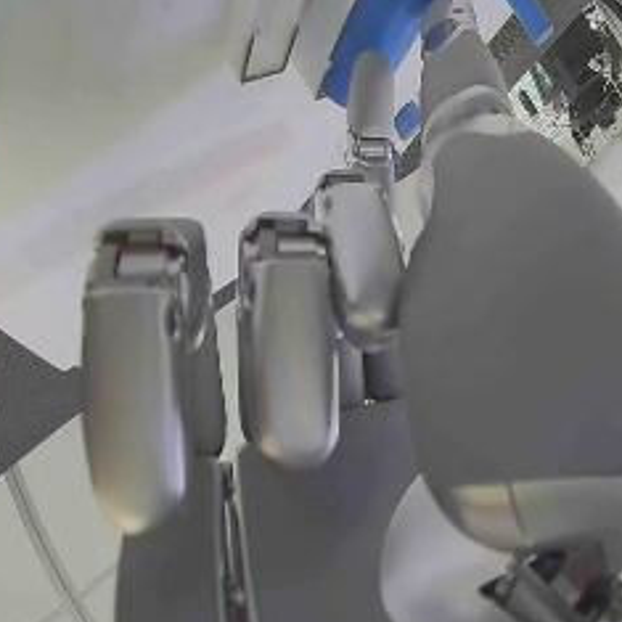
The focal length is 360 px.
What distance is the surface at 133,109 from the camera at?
10.9 centimeters from the camera.

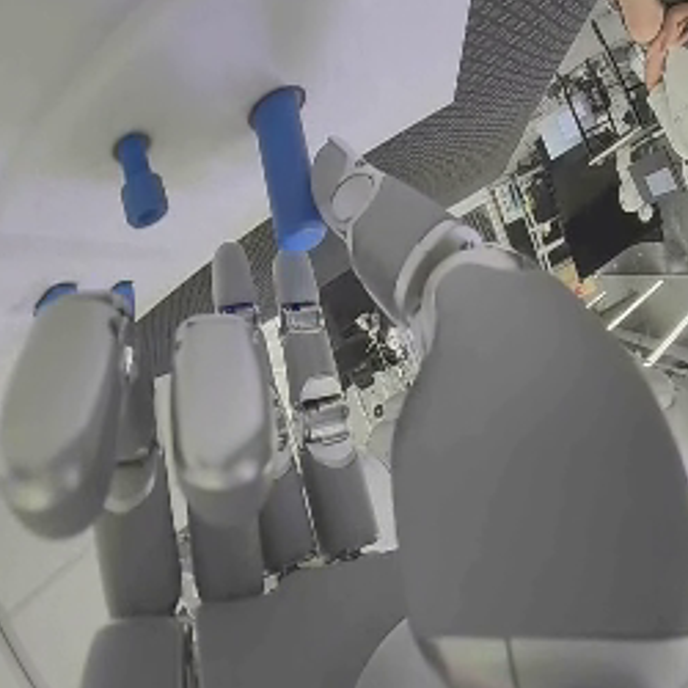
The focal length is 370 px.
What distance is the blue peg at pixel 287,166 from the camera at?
11.4 centimeters from the camera.

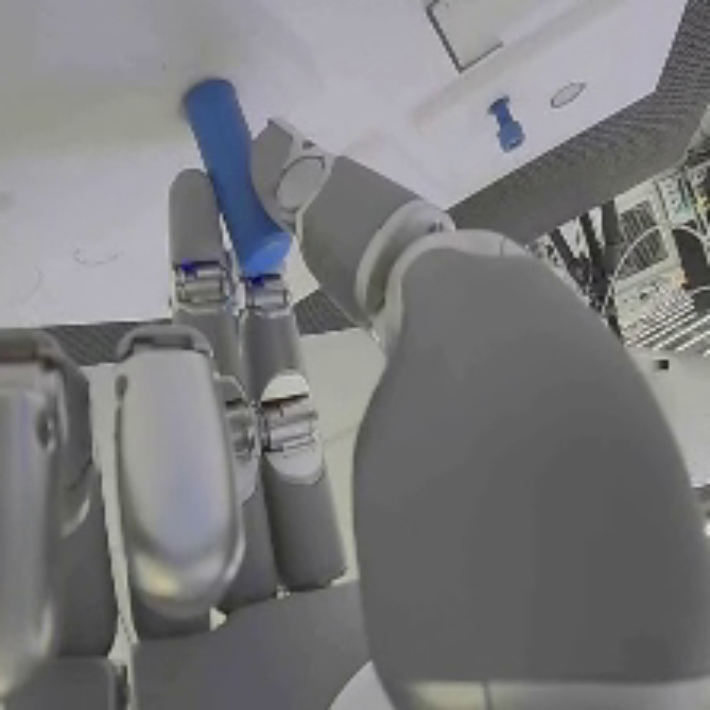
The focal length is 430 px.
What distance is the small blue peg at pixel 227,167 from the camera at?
11.8 centimeters from the camera.

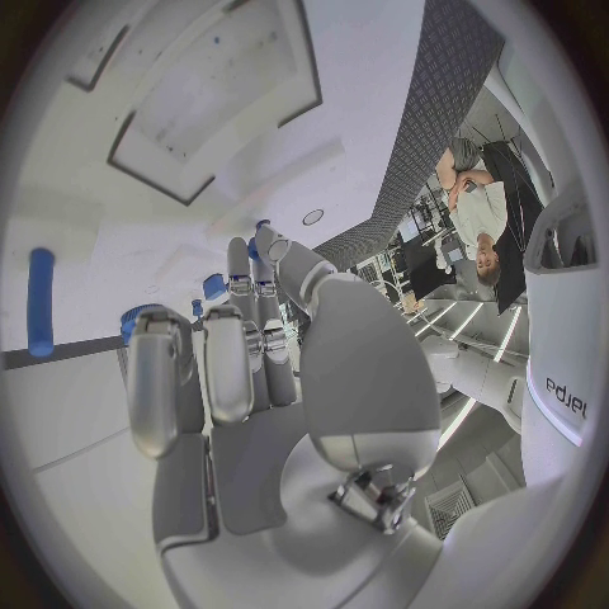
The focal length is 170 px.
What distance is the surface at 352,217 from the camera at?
19.9 centimeters from the camera.

